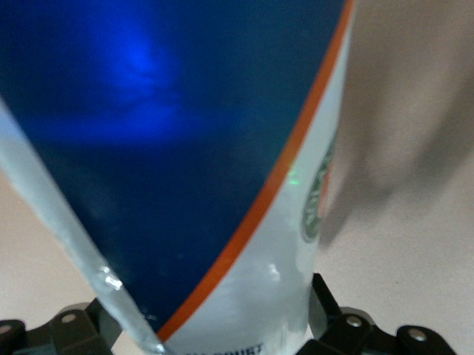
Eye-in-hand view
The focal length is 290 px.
**where's the can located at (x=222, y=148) from the tool tip, lateral vertical and depth
No need to be exact.**
right: 0 in, up: 3 in, back: 3 in

